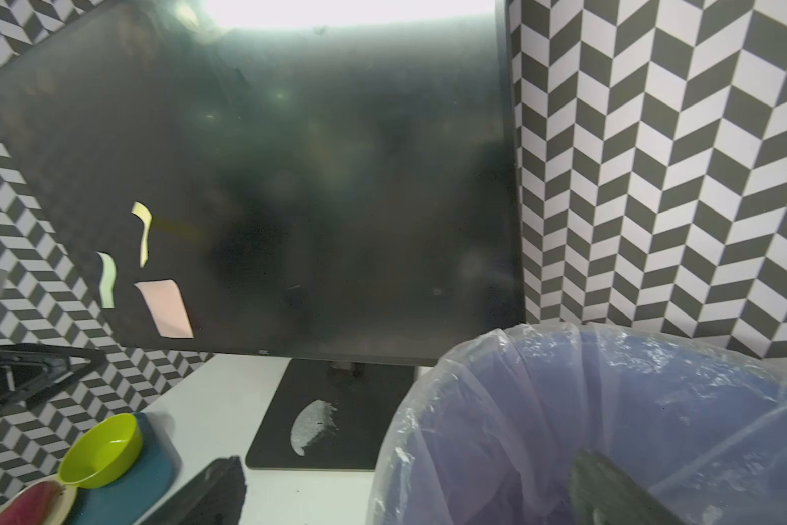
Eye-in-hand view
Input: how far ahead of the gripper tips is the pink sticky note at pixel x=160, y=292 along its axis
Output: around 30.7 centimeters
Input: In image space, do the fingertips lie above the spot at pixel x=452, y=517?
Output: yes
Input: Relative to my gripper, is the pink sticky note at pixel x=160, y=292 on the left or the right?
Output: left
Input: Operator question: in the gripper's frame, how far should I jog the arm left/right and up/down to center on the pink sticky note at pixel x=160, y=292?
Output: 28.2 centimeters left, 12.5 centimeters down
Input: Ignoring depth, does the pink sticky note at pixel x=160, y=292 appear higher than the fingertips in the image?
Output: yes
